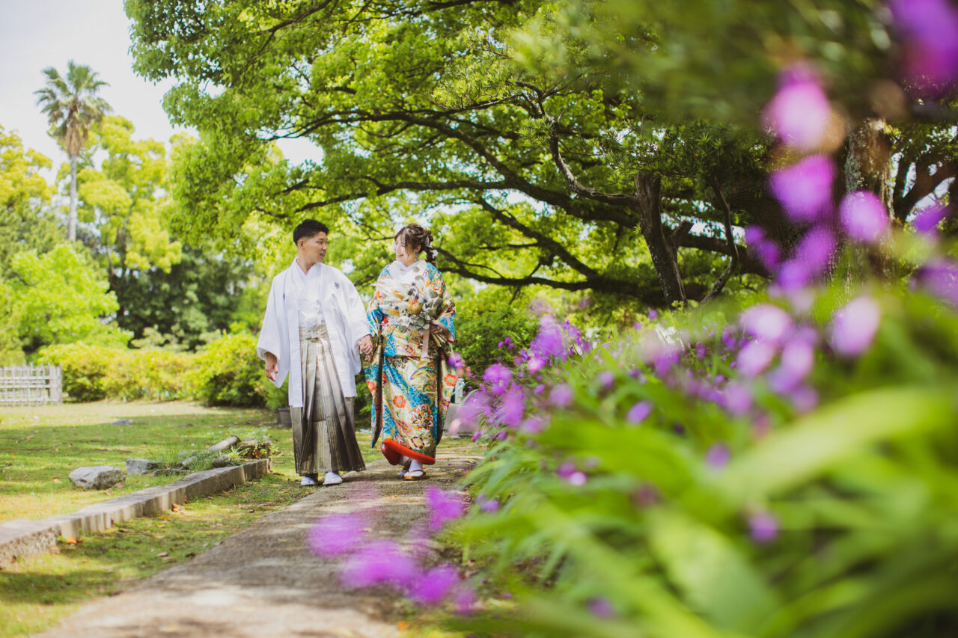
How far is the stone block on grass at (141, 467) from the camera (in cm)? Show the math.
Edge pixels: (125, 464), (161, 464)
Physical size ≈ 27.4 cm
Apparent size = 161 - 125 = 36 px
Focal length ≈ 640 px
Depth = focal length × physical size / apparent size = 640 × 27.4 / 36 = 487.1 cm
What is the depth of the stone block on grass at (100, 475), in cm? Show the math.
Edge pixels: (68, 477), (124, 474)
Physical size ≈ 38.6 cm
Apparent size = √((124 - 68)² + (477 - 474)²) = 56 px
Depth = focal length × physical size / apparent size = 640 × 38.6 / 56 = 441.1 cm
